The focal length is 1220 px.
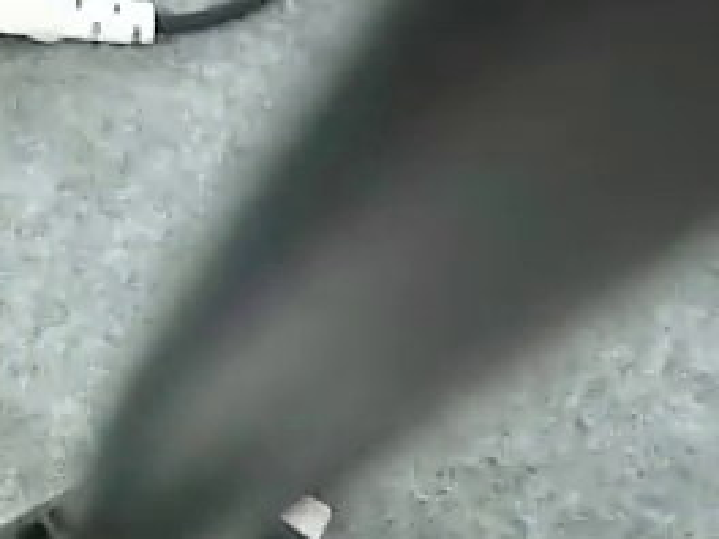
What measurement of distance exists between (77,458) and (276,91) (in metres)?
0.08

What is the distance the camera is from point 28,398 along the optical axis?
20.8 cm

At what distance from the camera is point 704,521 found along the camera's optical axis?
210 mm

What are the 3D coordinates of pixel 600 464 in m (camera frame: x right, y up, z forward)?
(0.041, -0.033, 0.212)

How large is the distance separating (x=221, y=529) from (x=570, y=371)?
109 mm

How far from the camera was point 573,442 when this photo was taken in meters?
0.21

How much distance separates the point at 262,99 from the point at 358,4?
0.03 meters

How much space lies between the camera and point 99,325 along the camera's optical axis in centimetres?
21.4

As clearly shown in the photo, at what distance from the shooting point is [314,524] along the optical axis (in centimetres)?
20.3

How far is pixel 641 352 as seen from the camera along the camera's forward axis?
219 millimetres

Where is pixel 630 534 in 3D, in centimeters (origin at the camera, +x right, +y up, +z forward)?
(4.5, -4.4, 20.8)

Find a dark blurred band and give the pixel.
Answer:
(576, 28)

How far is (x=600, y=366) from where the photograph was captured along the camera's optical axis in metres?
0.22

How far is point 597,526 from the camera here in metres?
0.21

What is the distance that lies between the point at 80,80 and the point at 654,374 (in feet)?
0.39
